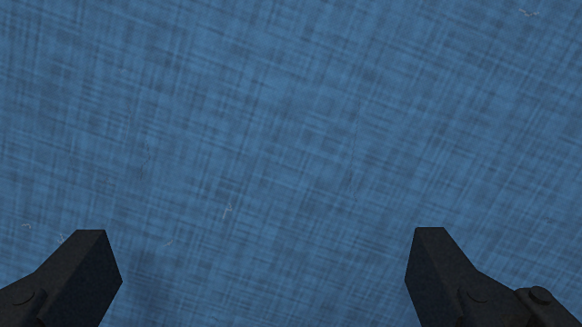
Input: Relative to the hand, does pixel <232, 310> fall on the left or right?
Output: Left
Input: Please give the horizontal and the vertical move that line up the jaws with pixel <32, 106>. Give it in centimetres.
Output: 7.8 centimeters to the left, 4.3 centimeters up
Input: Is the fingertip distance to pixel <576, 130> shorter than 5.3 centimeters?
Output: No
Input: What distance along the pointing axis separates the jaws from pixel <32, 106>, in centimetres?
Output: ~2.7 centimeters
